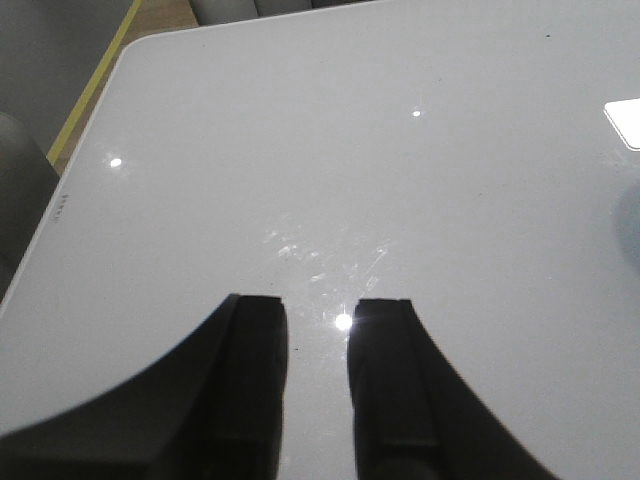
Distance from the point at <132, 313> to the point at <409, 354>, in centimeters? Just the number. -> 40.5
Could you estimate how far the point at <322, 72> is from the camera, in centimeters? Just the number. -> 67.0
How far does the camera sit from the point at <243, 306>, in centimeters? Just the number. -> 11.1
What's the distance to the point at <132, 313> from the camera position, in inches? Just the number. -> 17.6
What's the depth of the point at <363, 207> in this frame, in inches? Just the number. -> 19.4
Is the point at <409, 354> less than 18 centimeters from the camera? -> Yes
